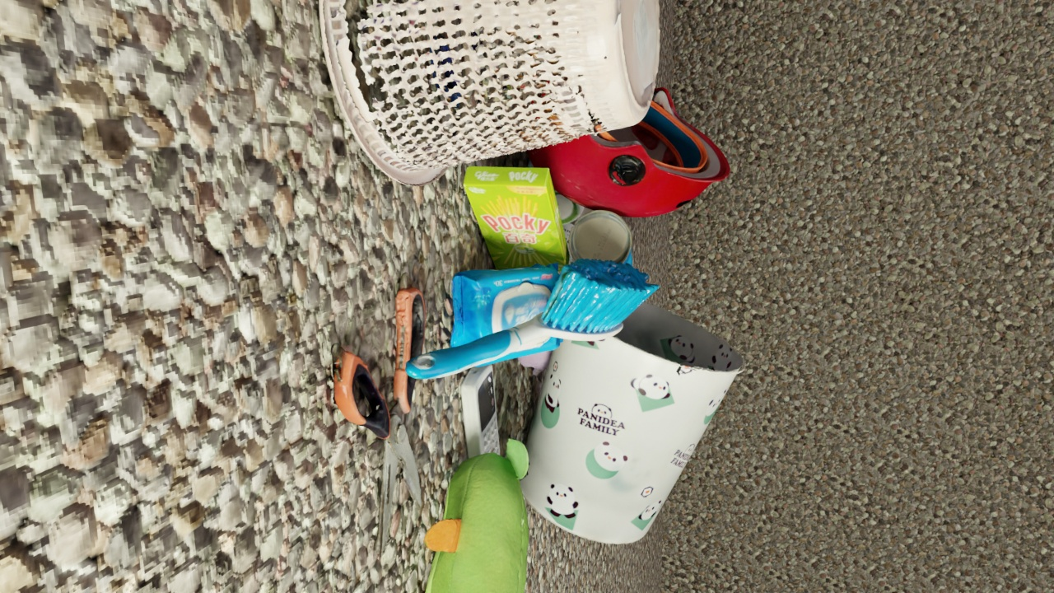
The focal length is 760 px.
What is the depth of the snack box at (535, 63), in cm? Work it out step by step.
Edge pixels: (537, 33), (534, 113)
Physical size across the line of sight ≈ 10.2 cm
Apparent size = √((537 − 534)² + (113 − 33)²) = 80 px
Distance = focal length × physical size / apparent size = 760 × 10.2 / 80 = 96.9 cm
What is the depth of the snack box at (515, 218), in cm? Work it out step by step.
Edge pixels: (466, 168), (566, 261)
Physical size across the line of sight ≈ 14.3 cm
Apparent size = √((566 − 466)² + (261 − 168)²) = 137 px
Distance = focal length × physical size / apparent size = 760 × 14.3 / 137 = 79.3 cm
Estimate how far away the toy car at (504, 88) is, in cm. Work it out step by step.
Edge pixels: (504, 51), (500, 117)
Physical size across the line of sight ≈ 7.1 cm
Apparent size = √((504 − 500)² + (117 − 51)²) = 66 px
Distance = focal length × physical size / apparent size = 760 × 7.1 / 66 = 81.8 cm
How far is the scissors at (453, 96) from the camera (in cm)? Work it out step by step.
Edge pixels: (442, 13), (430, 180)
Physical size across the line of sight ≈ 16.2 cm
Apparent size = √((442 − 430)² + (180 − 13)²) = 167 px
Distance = focal length × physical size / apparent size = 760 × 16.2 / 167 = 73.7 cm
